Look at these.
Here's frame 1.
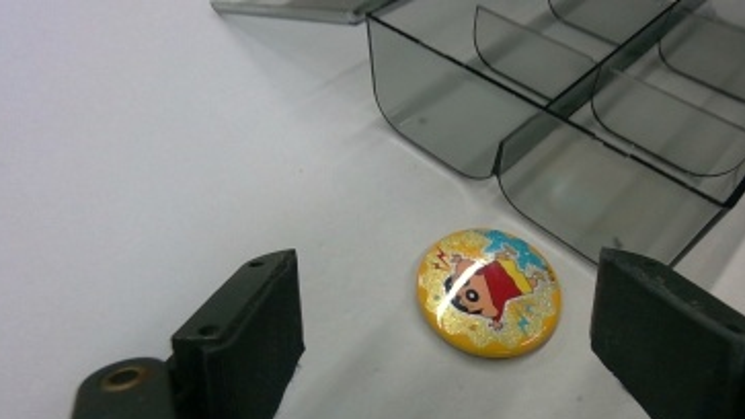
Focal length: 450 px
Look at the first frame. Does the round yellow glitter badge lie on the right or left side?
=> right
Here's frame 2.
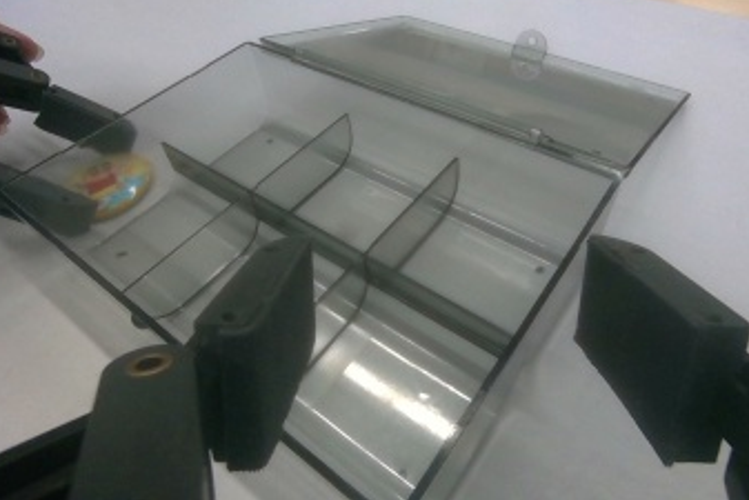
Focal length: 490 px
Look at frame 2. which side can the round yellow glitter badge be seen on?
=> left
